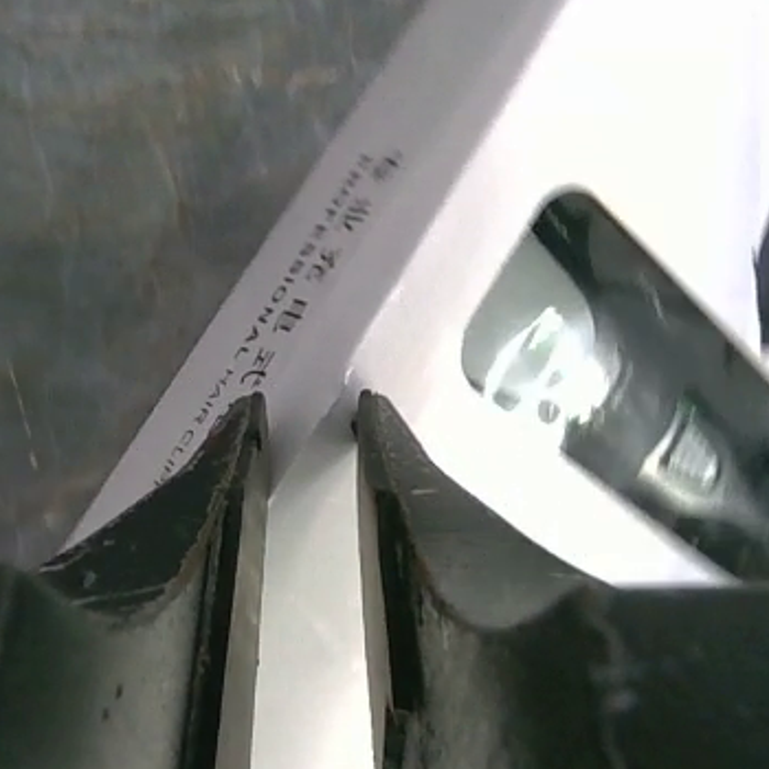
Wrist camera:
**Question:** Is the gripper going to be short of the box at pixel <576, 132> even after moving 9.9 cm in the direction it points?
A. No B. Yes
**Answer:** A. No

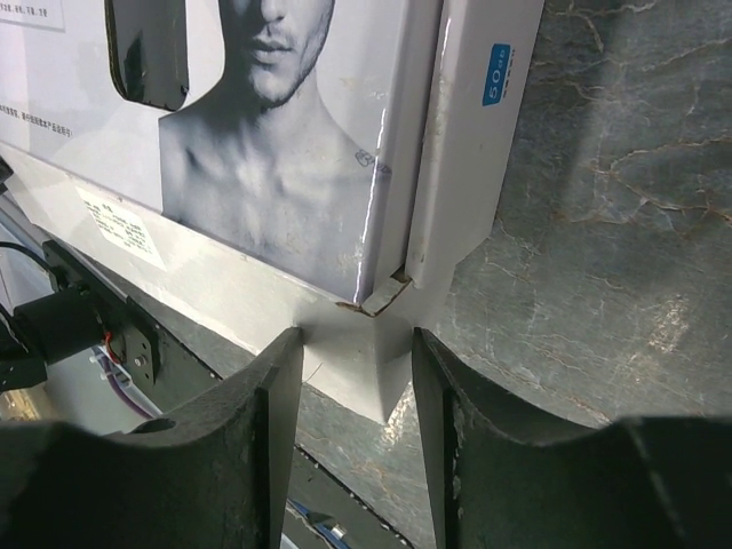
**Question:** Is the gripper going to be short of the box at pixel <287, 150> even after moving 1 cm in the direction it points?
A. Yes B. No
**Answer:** A. Yes

